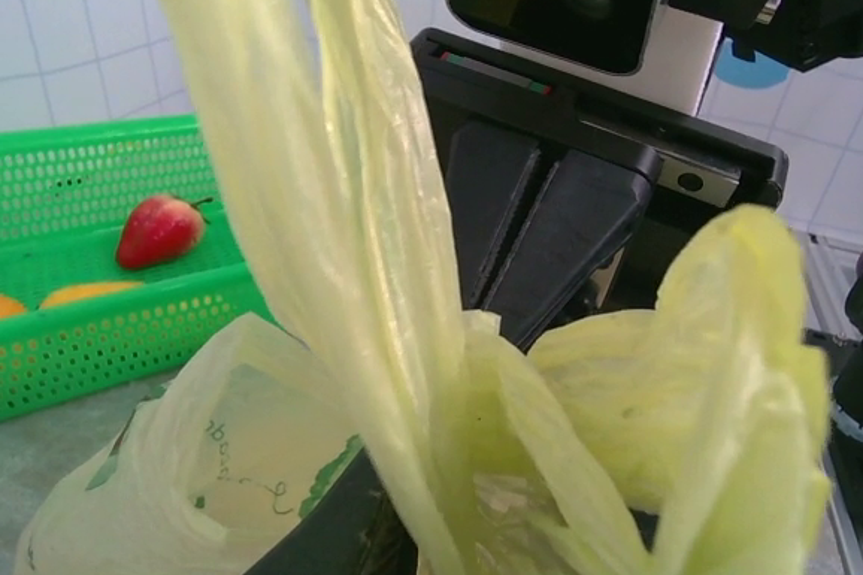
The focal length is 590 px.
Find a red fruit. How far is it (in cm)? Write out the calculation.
Location: (164, 229)
Opposite edges: (159, 263), (166, 195)
Apparent span = √((166 - 159)² + (263 - 195)²) = 68 px
Actual span ≈ 5.8 cm
Depth = focal length × actual span / apparent span = 590 × 5.8 / 68 = 50.3 cm
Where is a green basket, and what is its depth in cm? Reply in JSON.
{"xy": [75, 181], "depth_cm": 50.7}
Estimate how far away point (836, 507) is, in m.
0.389
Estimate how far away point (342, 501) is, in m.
0.064
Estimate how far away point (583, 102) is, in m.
0.143
